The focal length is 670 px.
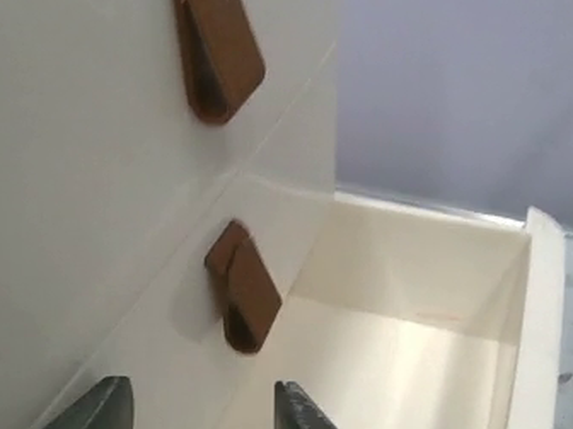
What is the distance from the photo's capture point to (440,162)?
47.3cm

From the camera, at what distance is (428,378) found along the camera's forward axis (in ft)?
1.038

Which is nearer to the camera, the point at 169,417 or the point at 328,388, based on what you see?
the point at 169,417

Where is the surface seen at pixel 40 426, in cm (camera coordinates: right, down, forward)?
(-4.5, 3.9, 11.6)

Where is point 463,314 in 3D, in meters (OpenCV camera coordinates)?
(0.088, 0.050, 0.335)

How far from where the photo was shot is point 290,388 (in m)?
0.136

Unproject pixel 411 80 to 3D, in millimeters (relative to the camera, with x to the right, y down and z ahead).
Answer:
(81, -86, 453)

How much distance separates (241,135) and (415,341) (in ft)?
0.632

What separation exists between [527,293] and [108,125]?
18.5cm

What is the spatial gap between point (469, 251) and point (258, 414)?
12.2cm

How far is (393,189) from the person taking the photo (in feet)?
1.627

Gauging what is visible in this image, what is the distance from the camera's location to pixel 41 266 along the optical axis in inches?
4.40

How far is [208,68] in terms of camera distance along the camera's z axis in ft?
0.492

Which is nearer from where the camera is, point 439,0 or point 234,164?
point 234,164

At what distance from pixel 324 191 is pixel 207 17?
5.66 inches

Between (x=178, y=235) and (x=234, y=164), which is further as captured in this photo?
(x=234, y=164)

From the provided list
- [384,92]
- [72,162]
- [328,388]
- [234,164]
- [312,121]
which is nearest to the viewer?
[72,162]

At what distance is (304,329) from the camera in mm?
346

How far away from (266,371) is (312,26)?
0.167m

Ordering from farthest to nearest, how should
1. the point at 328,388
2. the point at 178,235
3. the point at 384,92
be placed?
the point at 384,92 → the point at 328,388 → the point at 178,235

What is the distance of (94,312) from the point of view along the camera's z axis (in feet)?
0.421

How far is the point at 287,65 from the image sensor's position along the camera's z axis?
0.698ft
